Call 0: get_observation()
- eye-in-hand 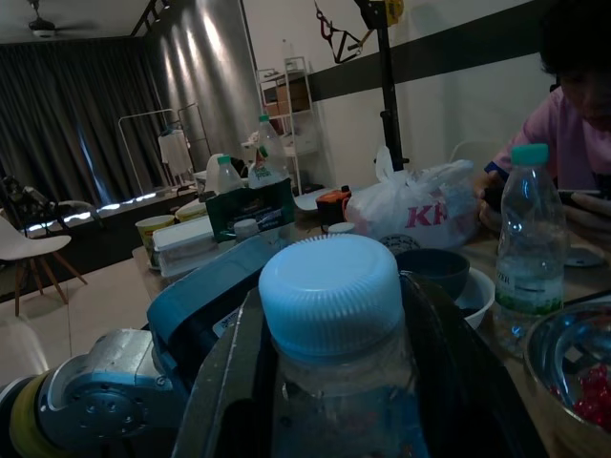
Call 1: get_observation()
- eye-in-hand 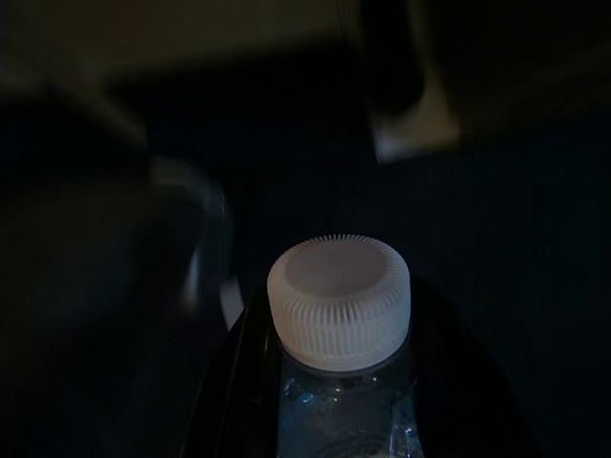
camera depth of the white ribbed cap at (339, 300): 71 mm.
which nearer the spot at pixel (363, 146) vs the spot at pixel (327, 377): The spot at pixel (327, 377).
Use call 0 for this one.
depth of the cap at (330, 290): 69 mm.
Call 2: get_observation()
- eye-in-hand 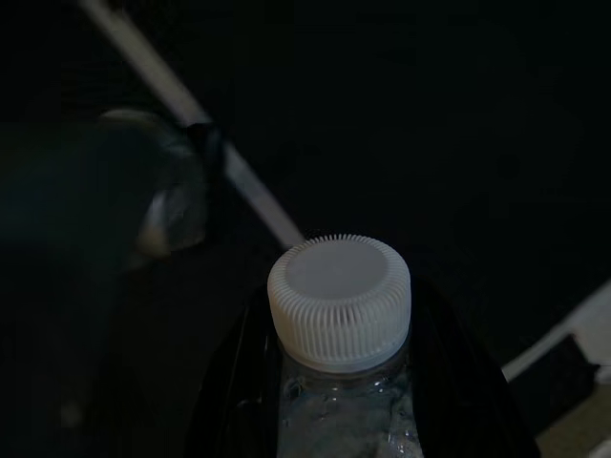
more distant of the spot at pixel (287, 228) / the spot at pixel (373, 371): The spot at pixel (287, 228).
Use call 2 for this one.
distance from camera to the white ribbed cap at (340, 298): 71 mm.
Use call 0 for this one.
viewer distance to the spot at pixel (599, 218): 560 mm.
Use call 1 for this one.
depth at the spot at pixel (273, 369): 69 mm.
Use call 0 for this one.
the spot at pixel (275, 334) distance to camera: 73 mm.
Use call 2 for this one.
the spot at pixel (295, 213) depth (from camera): 600 mm.
